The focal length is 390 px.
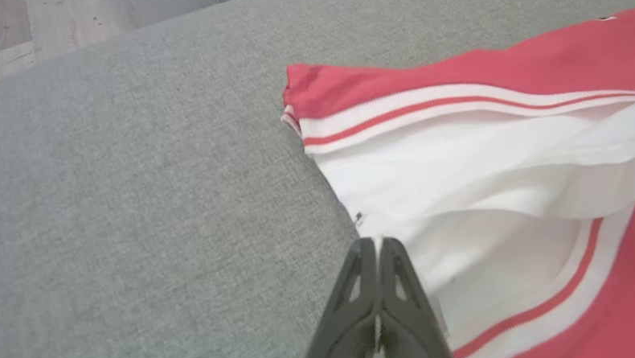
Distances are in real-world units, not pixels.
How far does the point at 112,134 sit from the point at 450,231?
0.176m

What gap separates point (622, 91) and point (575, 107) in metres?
0.033

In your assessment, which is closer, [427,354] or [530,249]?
[427,354]

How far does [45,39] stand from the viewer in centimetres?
99.7

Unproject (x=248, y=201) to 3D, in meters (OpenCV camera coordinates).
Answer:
(-0.029, 0.010, 0.175)

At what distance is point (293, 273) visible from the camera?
15.2cm

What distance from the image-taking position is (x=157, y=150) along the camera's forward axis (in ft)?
0.663

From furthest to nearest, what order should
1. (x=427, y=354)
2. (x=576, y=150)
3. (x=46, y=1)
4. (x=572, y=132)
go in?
(x=46, y=1) > (x=572, y=132) > (x=576, y=150) > (x=427, y=354)

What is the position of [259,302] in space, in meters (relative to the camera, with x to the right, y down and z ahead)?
(-0.021, 0.046, 0.147)

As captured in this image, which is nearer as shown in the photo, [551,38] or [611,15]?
[551,38]

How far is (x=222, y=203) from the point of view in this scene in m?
0.176

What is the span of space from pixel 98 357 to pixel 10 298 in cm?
4.8

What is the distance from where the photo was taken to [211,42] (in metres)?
0.265

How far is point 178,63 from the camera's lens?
25.2cm

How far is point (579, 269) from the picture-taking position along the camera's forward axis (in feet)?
0.420

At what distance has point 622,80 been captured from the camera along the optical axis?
6.73 inches

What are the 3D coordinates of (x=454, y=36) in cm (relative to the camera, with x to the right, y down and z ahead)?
(8.3, -8.6, 23.6)

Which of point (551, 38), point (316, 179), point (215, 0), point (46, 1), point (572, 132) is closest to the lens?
point (572, 132)

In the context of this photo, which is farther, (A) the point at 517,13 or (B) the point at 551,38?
(A) the point at 517,13

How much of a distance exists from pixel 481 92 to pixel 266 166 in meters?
0.102

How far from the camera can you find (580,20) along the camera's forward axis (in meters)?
0.237

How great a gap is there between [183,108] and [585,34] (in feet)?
0.729

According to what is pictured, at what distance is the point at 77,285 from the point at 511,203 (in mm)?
162
